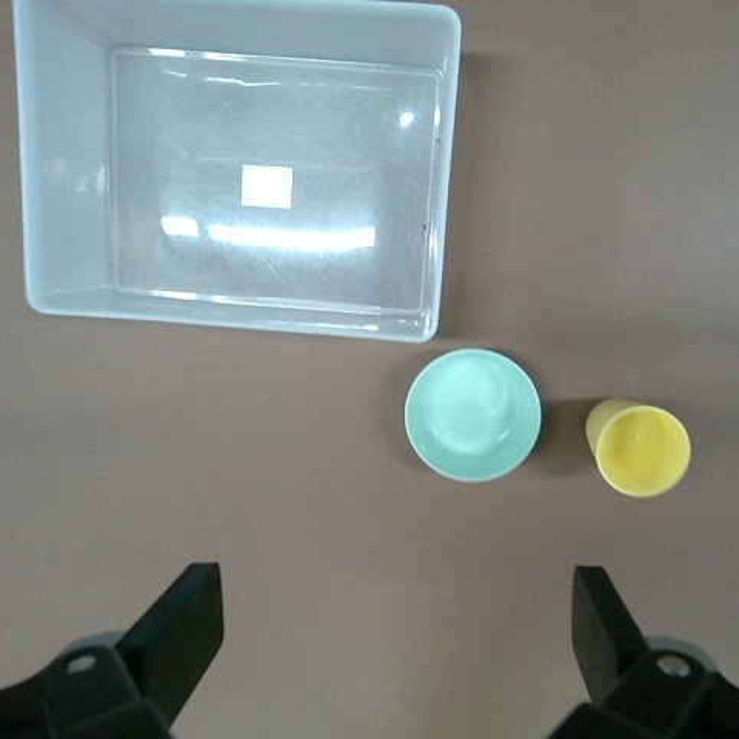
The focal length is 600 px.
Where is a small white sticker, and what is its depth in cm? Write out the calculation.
Pixel: (267, 185)
Endpoints: (242, 185), (292, 188)
Apparent size = sqrt((292 - 242)^2 + (188 - 185)^2) = 50 px
True size ≈ 4.5 cm
Depth = focal length * true size / apparent size = 600 * 4.5 / 50 = 54.0 cm
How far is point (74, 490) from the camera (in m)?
0.590
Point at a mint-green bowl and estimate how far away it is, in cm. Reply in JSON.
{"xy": [470, 413], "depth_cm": 56.9}
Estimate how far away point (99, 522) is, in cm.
59.5
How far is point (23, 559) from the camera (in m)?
0.603
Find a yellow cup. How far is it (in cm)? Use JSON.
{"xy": [642, 448], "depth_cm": 54.3}
